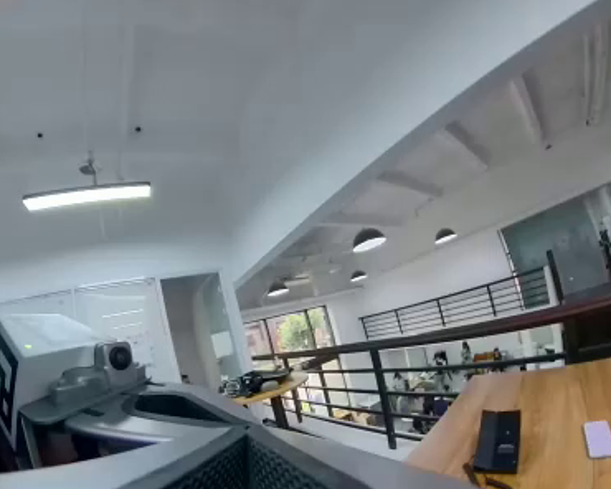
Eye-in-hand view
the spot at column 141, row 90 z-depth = 2.08 metres.
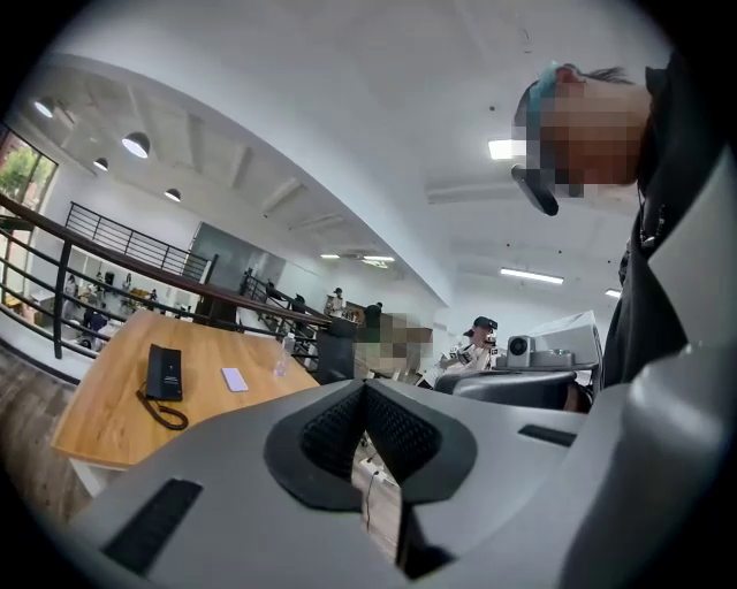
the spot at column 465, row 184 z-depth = 2.19 metres.
